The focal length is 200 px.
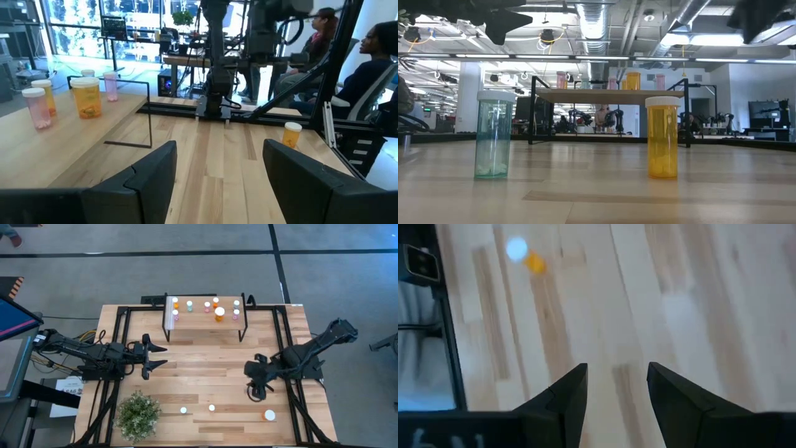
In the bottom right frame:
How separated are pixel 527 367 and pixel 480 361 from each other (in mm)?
78

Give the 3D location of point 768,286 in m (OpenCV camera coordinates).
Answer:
(0.208, -0.063, 0.245)

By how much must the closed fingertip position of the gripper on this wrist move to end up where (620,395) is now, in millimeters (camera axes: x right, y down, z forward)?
(17, 59, 159)

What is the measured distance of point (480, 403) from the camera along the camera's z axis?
11.91 inches

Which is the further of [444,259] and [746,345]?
[444,259]

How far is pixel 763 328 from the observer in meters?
0.244

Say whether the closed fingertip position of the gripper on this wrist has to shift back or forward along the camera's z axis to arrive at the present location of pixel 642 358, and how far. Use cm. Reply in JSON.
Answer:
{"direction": "forward", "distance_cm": 15.6}

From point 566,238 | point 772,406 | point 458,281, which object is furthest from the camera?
point 458,281

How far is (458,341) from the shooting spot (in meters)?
0.312

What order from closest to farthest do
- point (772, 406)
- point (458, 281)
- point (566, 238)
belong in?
point (772, 406), point (566, 238), point (458, 281)

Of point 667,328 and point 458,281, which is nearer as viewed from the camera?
point 667,328

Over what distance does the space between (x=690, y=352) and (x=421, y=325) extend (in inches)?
27.55

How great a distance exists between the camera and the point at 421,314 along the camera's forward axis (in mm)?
566

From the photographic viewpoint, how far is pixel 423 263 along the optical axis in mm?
291

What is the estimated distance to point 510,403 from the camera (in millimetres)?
294

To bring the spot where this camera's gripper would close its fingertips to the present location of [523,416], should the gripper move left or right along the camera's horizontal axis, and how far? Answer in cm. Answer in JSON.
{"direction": "left", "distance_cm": 2.4}

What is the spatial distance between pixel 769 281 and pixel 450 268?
17.99 inches

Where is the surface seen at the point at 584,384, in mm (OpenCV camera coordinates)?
(-7, 21, 92)

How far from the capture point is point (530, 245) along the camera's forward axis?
29.9 centimetres

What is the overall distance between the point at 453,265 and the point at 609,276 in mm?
252

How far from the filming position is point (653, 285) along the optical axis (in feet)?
0.877

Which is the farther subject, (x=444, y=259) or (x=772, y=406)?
(x=444, y=259)

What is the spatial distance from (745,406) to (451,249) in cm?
48.1

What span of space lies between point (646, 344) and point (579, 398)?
198 millimetres

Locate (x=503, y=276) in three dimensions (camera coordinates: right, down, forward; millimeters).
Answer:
(-146, -93, 304)

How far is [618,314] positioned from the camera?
0.895 ft

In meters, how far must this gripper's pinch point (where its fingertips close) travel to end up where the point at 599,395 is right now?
0.174
